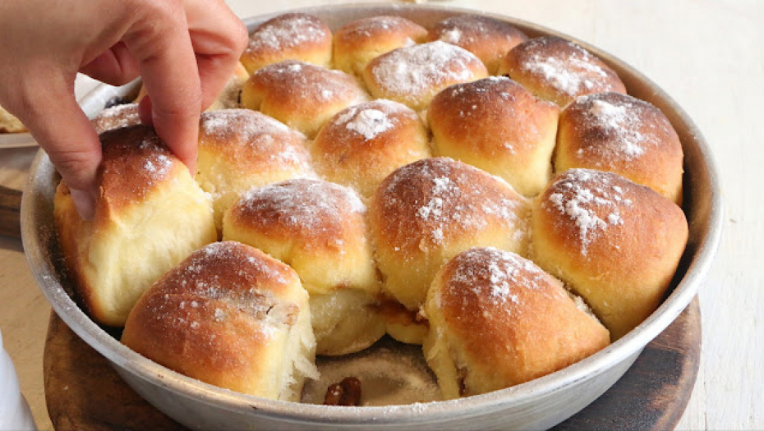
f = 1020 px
1. So how far away from us is the golden brown bread roll seen at (131, 222) in this picture?
37.7 cm
2. distance camera the wooden cutting board edge
37.7 cm
3. what is distance of the spot at (531, 157) to the camera
41.3 cm
4. How far is the golden brown bread roll seen at (131, 222) located from the wooden cutting board edge seen at (620, 405)?
19.4 cm
5. How far off is the spot at (755, 307) from whoever took this picture?
47.1 cm
6. From where this photo was taken, how far away is the spot at (217, 295)?
35.1 cm
7. Tell me the distance from the viewpoint to the spot at (511, 284).
35.1 cm
